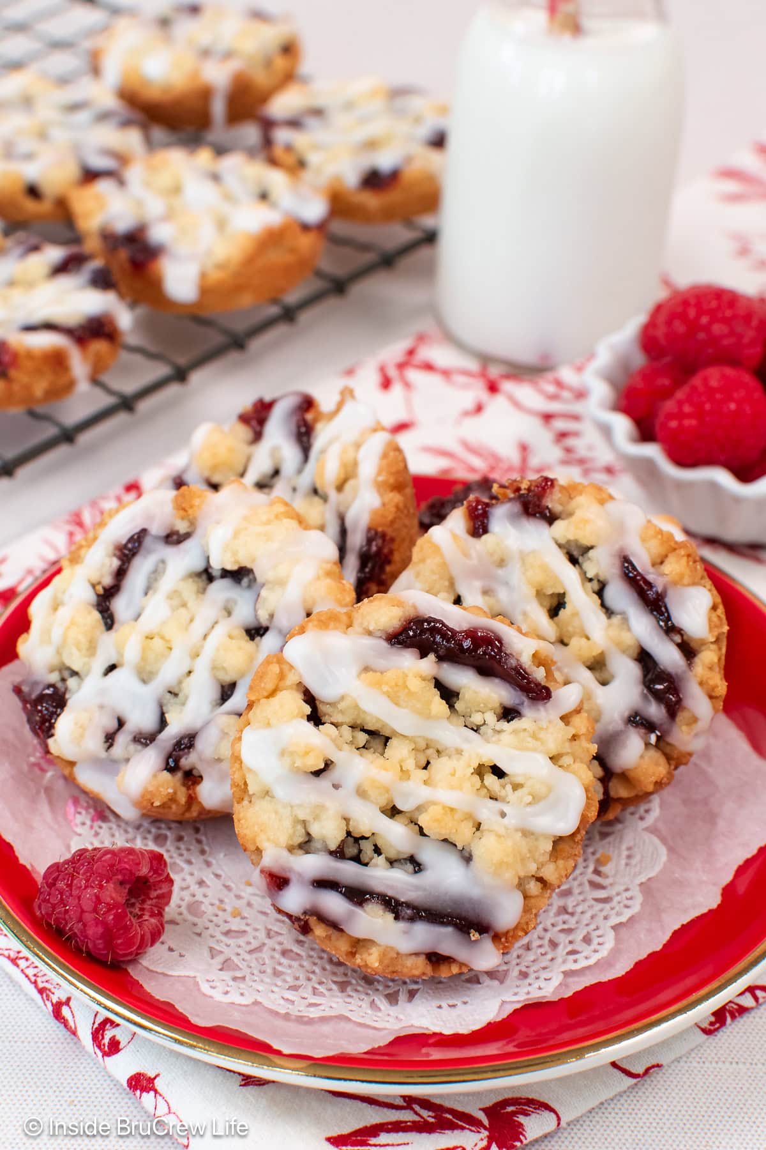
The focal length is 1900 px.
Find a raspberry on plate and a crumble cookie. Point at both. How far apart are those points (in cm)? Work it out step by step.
Raspberry on plate: pixel (107, 901), depth ≈ 33.1 cm
Crumble cookie: pixel (411, 784), depth ≈ 33.3 cm
Offset across the image ≈ 5.7 cm
Depth offset = 33.3 - 33.1 = 0.2 cm
Straight-line distance = √(offset across the image² + depth offset²) = √(5.7² + 0.2²) = 5.7 cm
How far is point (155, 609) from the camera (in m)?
0.37
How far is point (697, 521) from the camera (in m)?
0.47
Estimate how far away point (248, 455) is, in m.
0.41
